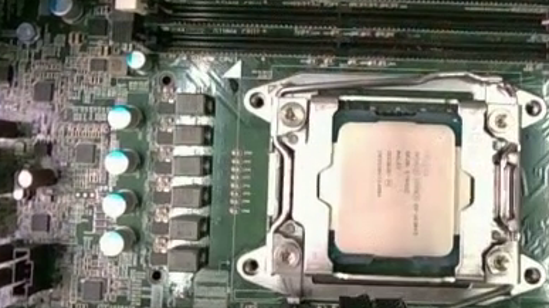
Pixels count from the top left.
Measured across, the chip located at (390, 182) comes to 4.4 cm.
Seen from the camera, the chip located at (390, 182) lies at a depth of 18.2 cm.
